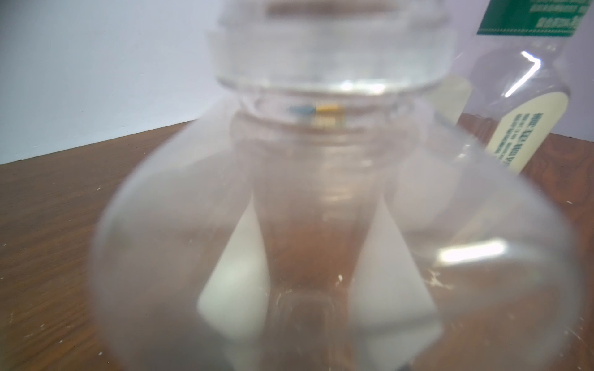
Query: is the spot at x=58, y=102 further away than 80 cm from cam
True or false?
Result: false
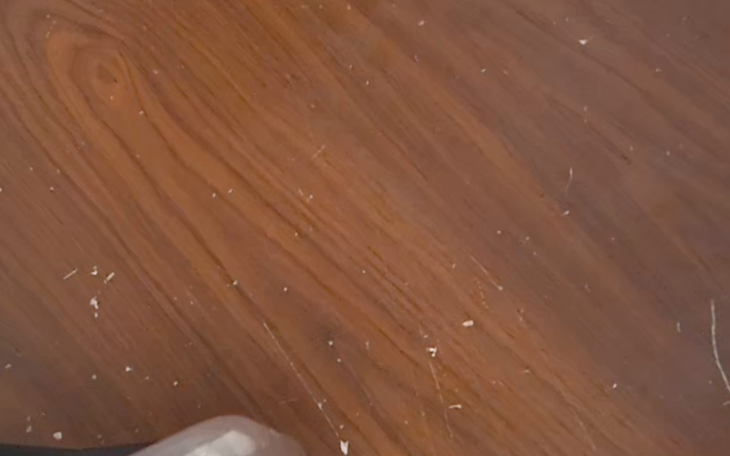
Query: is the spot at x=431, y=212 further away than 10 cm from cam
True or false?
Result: true
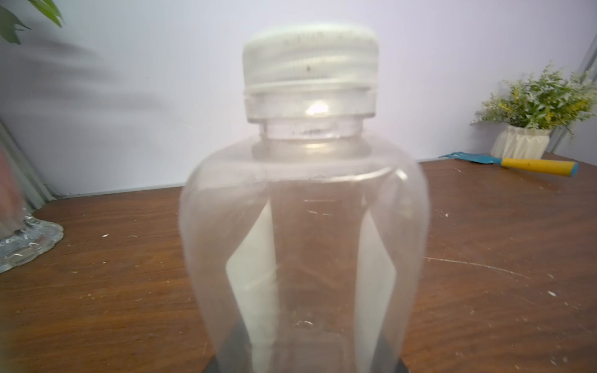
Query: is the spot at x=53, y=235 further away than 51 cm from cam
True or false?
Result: false
